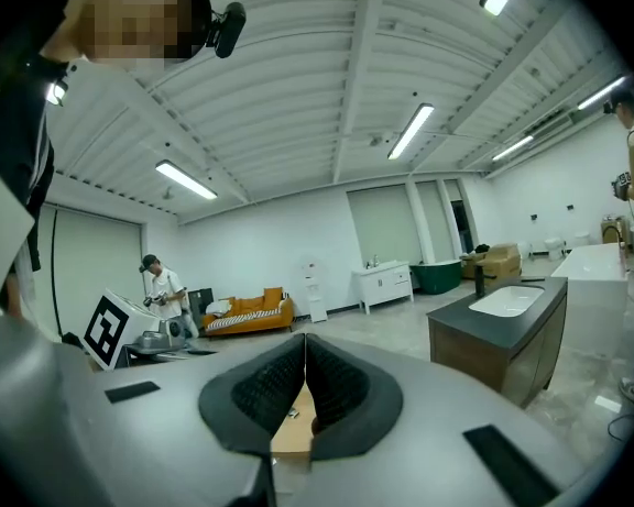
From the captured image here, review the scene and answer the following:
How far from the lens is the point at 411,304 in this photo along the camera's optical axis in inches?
109.06

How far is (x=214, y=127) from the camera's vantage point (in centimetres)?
144.8

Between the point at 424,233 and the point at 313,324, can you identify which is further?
the point at 424,233

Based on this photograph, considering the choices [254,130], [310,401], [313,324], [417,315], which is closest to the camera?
[310,401]

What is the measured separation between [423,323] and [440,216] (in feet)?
9.72

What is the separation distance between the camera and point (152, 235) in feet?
8.17

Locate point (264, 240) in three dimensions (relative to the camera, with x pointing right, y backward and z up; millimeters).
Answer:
(-1101, -3402, 281)

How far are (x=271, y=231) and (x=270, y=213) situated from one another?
39.3 centimetres

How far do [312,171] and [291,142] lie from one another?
0.98 m

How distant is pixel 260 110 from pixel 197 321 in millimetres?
3898

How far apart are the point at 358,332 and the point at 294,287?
5.210 feet

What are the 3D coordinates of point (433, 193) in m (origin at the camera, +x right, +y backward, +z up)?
(2.945, -3.640, 1.523)

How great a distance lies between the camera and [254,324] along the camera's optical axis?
8.804ft

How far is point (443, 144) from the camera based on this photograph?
90.13 inches

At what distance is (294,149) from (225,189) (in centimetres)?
162.6

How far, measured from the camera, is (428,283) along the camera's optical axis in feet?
9.55

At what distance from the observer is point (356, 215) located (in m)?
3.57

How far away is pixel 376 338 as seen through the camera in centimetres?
196.5

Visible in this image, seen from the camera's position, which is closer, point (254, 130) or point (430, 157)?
point (254, 130)

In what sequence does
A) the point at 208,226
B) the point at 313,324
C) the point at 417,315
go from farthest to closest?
the point at 208,226 > the point at 313,324 > the point at 417,315

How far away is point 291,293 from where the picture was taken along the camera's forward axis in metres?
3.33

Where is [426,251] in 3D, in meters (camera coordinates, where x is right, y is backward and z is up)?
(2.466, -3.406, 0.052)

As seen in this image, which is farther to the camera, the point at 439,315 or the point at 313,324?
the point at 313,324
